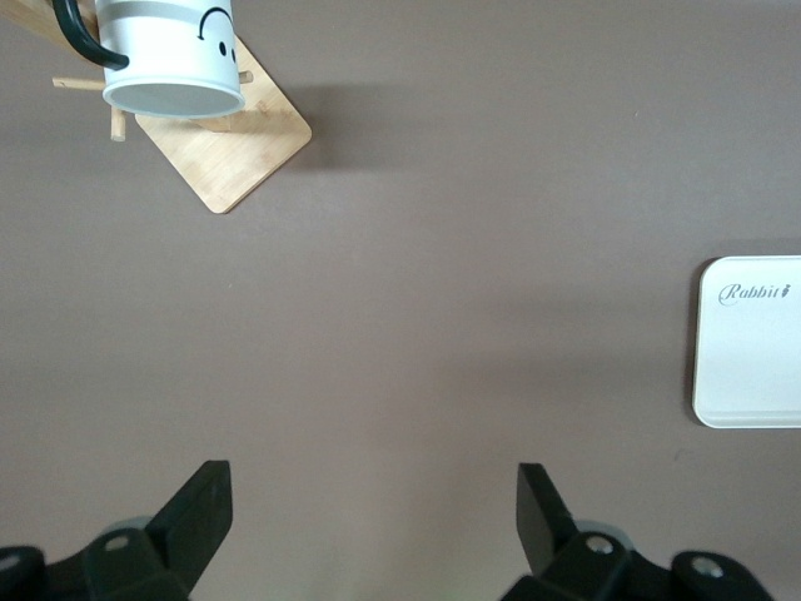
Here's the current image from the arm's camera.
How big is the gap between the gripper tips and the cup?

30.0 centimetres.

